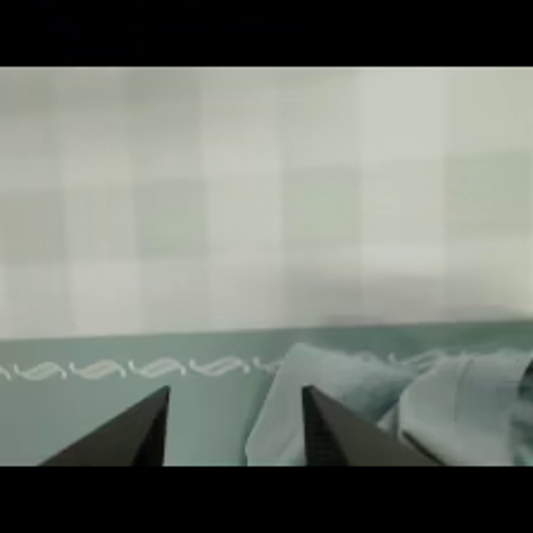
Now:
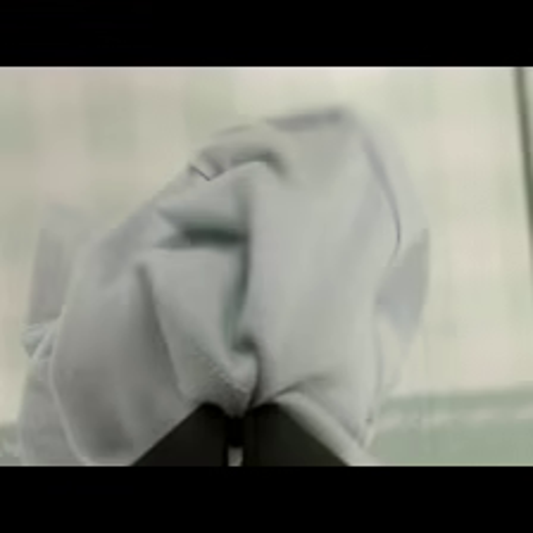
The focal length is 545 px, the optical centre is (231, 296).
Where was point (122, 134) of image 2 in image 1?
out of view
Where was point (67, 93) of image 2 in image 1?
out of view
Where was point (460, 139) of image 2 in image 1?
out of view
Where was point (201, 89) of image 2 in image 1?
out of view
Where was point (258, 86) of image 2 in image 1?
out of view
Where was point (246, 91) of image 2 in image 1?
out of view
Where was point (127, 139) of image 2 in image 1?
out of view
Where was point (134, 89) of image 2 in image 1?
out of view
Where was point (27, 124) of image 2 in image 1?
out of view
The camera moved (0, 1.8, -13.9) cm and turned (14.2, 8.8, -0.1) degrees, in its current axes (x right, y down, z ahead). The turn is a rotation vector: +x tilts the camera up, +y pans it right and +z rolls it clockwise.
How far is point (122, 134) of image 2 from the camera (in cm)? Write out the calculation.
Same point in image 1: out of view, so can't triangulate
Depth by eye ≈ 43.9 cm
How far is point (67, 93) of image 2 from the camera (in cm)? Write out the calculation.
Same point in image 1: out of view, so can't triangulate
Depth by eye ≈ 45.4 cm
